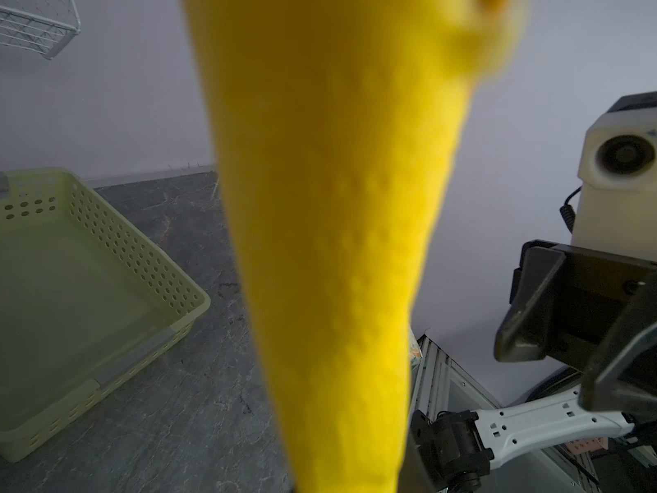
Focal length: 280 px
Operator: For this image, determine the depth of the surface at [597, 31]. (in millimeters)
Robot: The surface at [597, 31] sits about 412 mm away.
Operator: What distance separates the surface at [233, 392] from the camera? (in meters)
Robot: That's 0.425 m.
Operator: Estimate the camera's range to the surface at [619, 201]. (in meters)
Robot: 0.134 m or so.
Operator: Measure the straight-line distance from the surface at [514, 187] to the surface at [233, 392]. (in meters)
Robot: I get 0.622 m.
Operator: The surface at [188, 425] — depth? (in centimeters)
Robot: Estimated at 37.4 cm.
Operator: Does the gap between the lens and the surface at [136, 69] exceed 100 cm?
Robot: no
